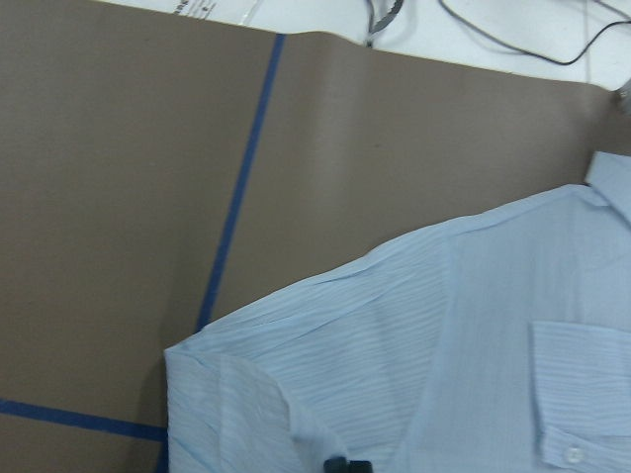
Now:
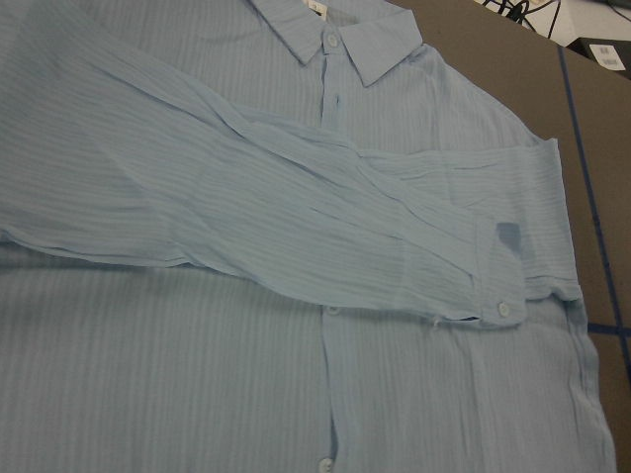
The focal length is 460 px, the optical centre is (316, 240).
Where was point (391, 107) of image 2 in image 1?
out of view
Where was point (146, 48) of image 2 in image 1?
[548, 290]
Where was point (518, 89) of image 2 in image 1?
out of view
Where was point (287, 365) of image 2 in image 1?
out of view
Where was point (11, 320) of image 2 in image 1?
out of view
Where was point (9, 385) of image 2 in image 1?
out of view
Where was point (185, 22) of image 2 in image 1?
[573, 255]
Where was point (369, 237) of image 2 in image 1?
out of view
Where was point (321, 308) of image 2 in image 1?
out of view
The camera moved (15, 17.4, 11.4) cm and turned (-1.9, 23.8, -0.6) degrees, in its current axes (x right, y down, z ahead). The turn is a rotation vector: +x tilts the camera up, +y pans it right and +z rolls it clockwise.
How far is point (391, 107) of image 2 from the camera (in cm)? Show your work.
Same point in image 1: out of view, so can't triangulate
Depth by eye ≈ 44.2 cm
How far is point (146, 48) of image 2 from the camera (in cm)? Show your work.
Same point in image 1: (548, 290)
Lens distortion: small
Corrected for the turn = (548, 290) rotated by (1.9, -23.8, 0.6) degrees = (339, 271)
Shift in y = 271 − 48 = 223 px
Pixels from centre = 271 − 240 = 31 px
Depth = (focal length × move down − pixels from centre × move ahead) ÷ shift = (460 × 17.4 − 31 × 11.4) ÷ 223 = (8004 − 353.4) ÷ 223 = 7650.6 ÷ 223 = 34.3 cm
